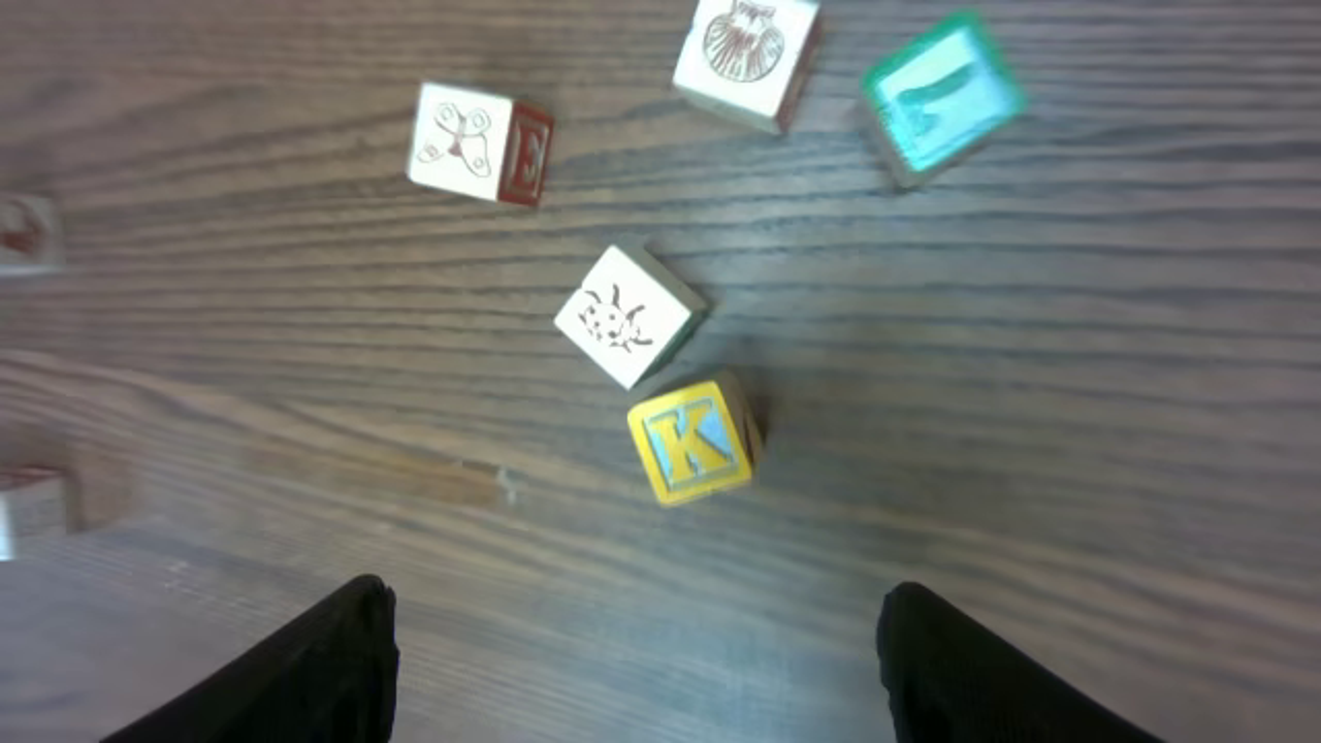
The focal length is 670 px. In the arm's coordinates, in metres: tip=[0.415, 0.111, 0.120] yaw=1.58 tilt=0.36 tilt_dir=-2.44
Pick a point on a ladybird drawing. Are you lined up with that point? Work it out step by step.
Ladybird drawing: pixel (746, 40)
Going straight down, the gripper lands at: (738, 443)
Offset right in the picture: about 0.000 m
Offset up in the picture: about 0.107 m
Picture right, in the arm's axes = (cos(yaw), sin(yaw)) = (cos(1.58), sin(1.58)) = (-0.009, 1.000)
Picture up, in the arm's axes = (-sin(yaw), cos(yaw)) = (-1.000, -0.009)
Move = offset right * picture right + offset up * picture up = 0.000 * (-0.009, 1.000) + 0.107 * (-1.000, -0.009) = (-0.107, -0.001) m
Goal = tip + move = (0.415, 0.111) + (-0.107, -0.001) = (0.308, 0.110) m
Distance to move = sqrt((-0.107)^2 + (-0.001)^2) = 0.107 m
Lined up (within 0.02 m)? 0.107 >= 0.02, so no
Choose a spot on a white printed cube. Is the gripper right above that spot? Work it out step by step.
White printed cube: pixel (630, 316)
Going straight down, the gripper lands at: (738, 443)
Offset right in the picture: about -0.031 m
Offset up in the picture: about 0.035 m
Picture right, in the arm's axes = (cos(yaw), sin(yaw)) = (cos(1.58), sin(1.58)) = (-0.009, 1.000)
Picture up, in the arm's axes = (-sin(yaw), cos(yaw)) = (-1.000, -0.009)
Move = offset right * picture right + offset up * picture up = -0.031 * (-0.009, 1.000) + 0.035 * (-1.000, -0.009) = (-0.035, -0.031) m
Goal = tip + move = (0.415, 0.111) + (-0.035, -0.031) = (0.380, 0.080) m
Distance to move = sqrt((-0.035)^2 + (-0.031)^2) = 0.047 m
Lined up (within 0.02 m)? 0.047 >= 0.02, so no
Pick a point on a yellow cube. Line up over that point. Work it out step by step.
Yellow cube: pixel (694, 426)
Going straight down, the gripper lands at: (738, 443)
Offset right in the picture: about -0.012 m
Offset up in the picture: about 0.005 m
Picture right, in the arm's axes = (cos(yaw), sin(yaw)) = (cos(1.58), sin(1.58)) = (-0.009, 1.000)
Picture up, in the arm's axes = (-sin(yaw), cos(yaw)) = (-1.000, -0.009)
Move = offset right * picture right + offset up * picture up = -0.012 * (-0.009, 1.000) + 0.005 * (-1.000, -0.009) = (-0.005, -0.012) m
Goal = tip + move = (0.415, 0.111) + (-0.005, -0.012) = (0.410, 0.099) m
Distance to move = sqrt((-0.005)^2 + (-0.012)^2) = 0.013 m
Already lined up (within 0.02 m)? 0.013 < 0.02, so yes
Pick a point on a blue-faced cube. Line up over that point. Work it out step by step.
Blue-faced cube: pixel (942, 93)
Going straight down, the gripper lands at: (738, 443)
Offset right in the picture: about 0.048 m
Offset up in the picture: about 0.091 m
Picture right, in the arm's axes = (cos(yaw), sin(yaw)) = (cos(1.58), sin(1.58)) = (-0.009, 1.000)
Picture up, in the arm's axes = (-sin(yaw), cos(yaw)) = (-1.000, -0.009)
Move = offset right * picture right + offset up * picture up = 0.048 * (-0.009, 1.000) + 0.091 * (-1.000, -0.009) = (-0.091, 0.047) m
Goal = tip + move = (0.415, 0.111) + (-0.091, 0.047) = (0.324, 0.158) m
Distance to move = sqrt((-0.091)^2 + 0.047^2) = 0.102 m
Already lined up (within 0.02 m)? 0.102 >= 0.02, so no
